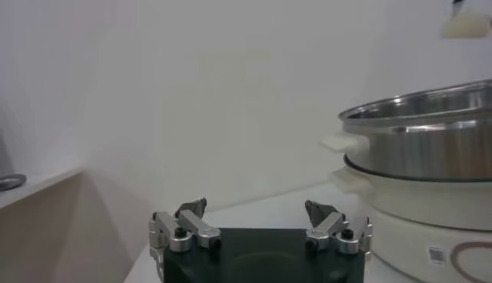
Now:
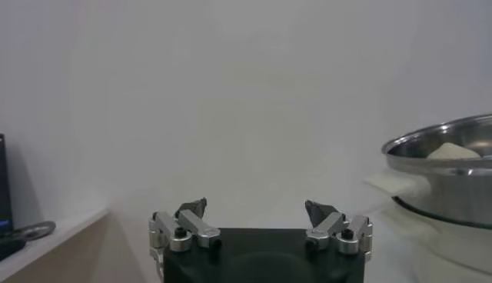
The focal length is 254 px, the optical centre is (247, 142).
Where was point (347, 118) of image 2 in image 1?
[319, 90]
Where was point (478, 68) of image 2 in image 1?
[444, 50]
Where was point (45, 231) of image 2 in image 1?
[15, 183]
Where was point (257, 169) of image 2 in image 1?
[229, 135]
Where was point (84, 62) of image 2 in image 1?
[54, 16]
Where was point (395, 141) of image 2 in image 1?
[354, 110]
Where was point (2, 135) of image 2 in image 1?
out of view
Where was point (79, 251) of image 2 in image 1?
[52, 207]
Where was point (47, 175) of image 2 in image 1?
[17, 131]
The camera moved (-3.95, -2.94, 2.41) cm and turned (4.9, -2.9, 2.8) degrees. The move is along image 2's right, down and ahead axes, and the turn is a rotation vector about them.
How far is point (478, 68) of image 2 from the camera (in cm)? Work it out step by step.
Match in image 1: (444, 50)
Lens distortion: small
Without the rotation = (444, 50) rotated by (-4.9, 2.9, -2.8) degrees = (455, 61)
Parallax in x = 455 - 478 = -23 px
Pixels from centre = 455 - 247 = 208 px
Depth = (focal length * move right - pixels from centre * move ahead) / parallax = (254 * (-3.95) - 208 * 2.41) / (-23) = (-1003.3 - 501.28) / (-23) = -1504.58 / (-23) = 65.4 cm
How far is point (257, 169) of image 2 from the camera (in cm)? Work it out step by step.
Match in image 1: (229, 135)
Lens distortion: small
Without the rotation = (229, 135) rotated by (-4.9, 2.9, -2.8) degrees = (242, 157)
Parallax in x = 242 - 257 = -15 px
Pixels from centre = 242 - 247 = -5 px
Depth = (focal length * move right - pixels from centre * move ahead) / parallax = (254 * (-3.95) - (-5) * 2.41) / (-15) = (-1003.3 - (-12.05)) / (-15) = -991.25 / (-15) = 66.1 cm
